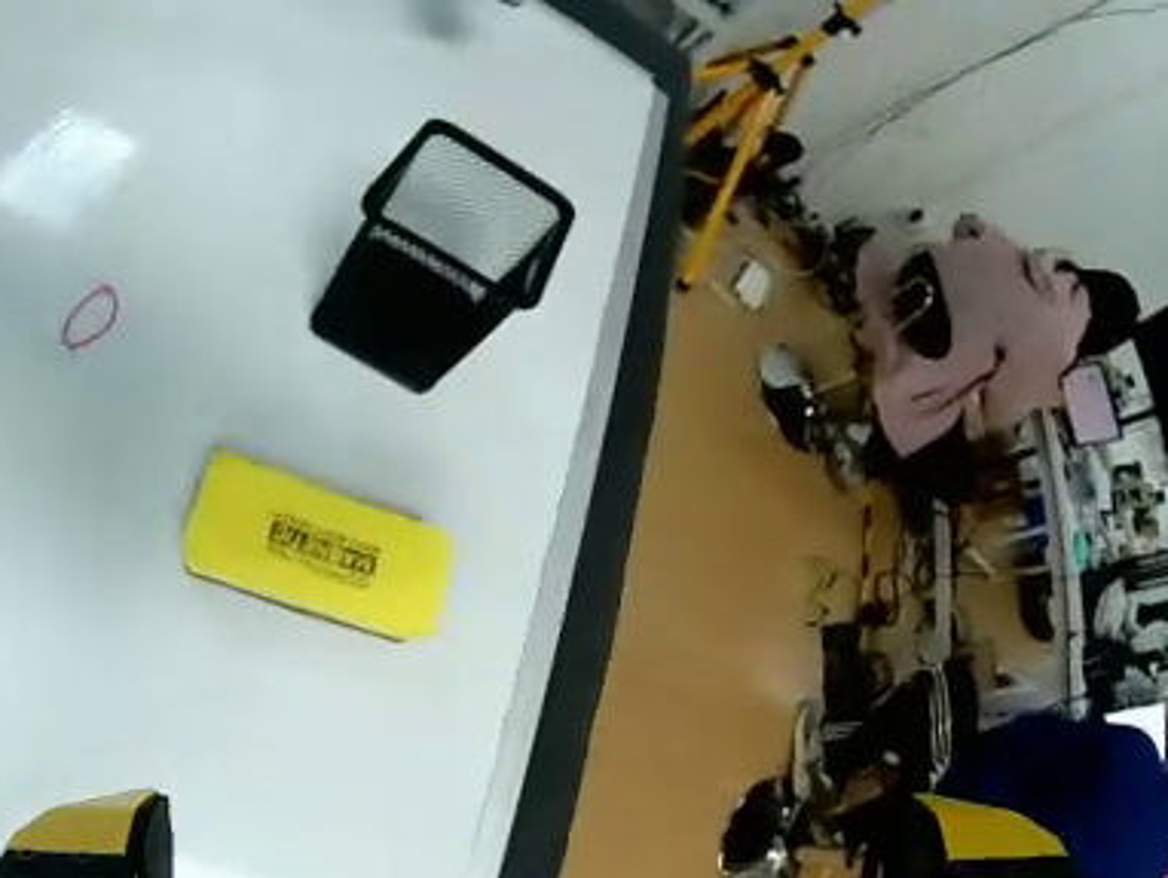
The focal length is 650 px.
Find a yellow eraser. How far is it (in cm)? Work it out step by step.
Pixel: (307, 546)
Endpoints: (300, 610), (340, 494)
Span in pixels = √((340 - 300)² + (610 - 494)²) = 123 px
Physical span ≈ 5.0 cm
Depth = focal length · physical span / span in pixels = 650 · 5.0 / 123 = 26.4 cm
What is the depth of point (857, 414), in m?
1.90
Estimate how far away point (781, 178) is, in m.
2.22
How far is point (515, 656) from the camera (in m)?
0.31
